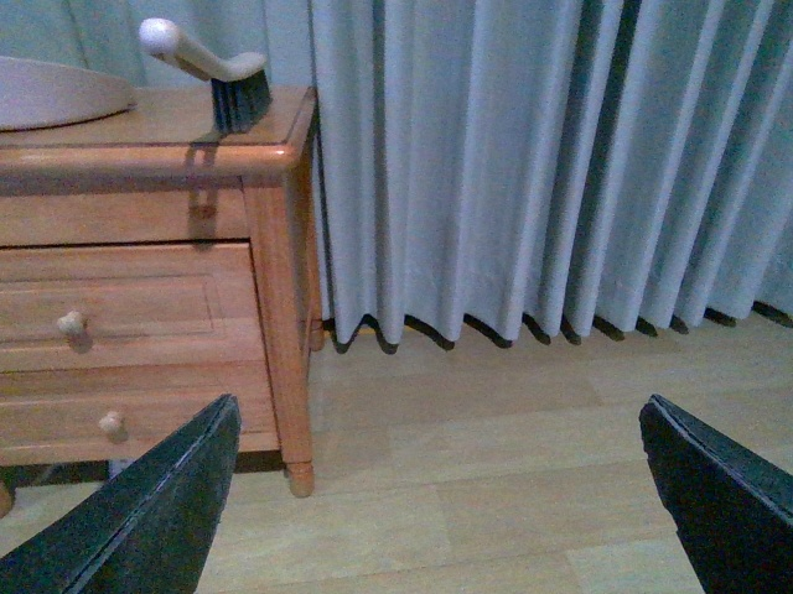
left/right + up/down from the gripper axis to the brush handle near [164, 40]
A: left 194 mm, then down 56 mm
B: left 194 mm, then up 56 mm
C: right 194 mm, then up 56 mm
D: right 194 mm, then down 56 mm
B
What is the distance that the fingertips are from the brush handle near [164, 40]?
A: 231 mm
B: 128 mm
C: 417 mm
C
